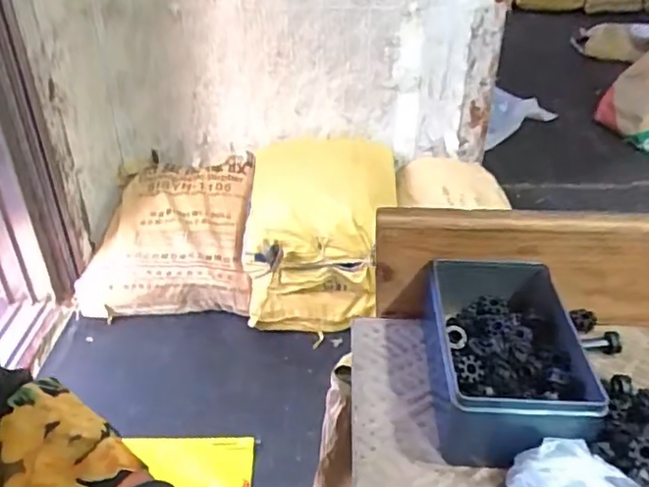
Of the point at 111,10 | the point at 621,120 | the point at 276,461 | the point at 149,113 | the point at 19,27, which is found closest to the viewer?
the point at 19,27

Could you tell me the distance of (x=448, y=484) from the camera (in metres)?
0.394

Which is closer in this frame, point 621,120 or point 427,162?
point 427,162

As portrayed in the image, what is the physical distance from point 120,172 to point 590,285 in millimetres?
1678

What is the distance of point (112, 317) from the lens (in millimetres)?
1637

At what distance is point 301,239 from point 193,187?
19.92 inches

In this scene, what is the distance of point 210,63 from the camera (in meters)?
1.790

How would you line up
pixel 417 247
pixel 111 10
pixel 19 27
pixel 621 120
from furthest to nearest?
pixel 621 120, pixel 111 10, pixel 19 27, pixel 417 247

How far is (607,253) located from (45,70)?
1.296m

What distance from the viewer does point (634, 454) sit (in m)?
0.373

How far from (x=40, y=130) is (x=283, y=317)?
2.417 feet

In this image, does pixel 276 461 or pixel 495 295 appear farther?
pixel 276 461

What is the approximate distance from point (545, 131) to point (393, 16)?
4.189 feet

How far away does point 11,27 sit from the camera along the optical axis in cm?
132.3

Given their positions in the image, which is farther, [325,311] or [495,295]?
[325,311]

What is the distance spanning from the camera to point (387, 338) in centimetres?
50.4

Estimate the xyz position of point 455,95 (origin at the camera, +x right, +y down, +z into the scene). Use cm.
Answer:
(38.7, -43.8, 182.9)

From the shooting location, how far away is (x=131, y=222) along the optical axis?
1.754m

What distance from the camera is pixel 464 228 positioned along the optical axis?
0.474 metres

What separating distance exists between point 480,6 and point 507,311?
4.562ft

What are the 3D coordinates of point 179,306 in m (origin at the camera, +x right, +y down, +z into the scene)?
(-0.385, 0.168, 1.635)

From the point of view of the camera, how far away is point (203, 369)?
160.3 centimetres

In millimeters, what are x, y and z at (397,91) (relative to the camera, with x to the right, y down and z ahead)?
(211, -440, 1789)
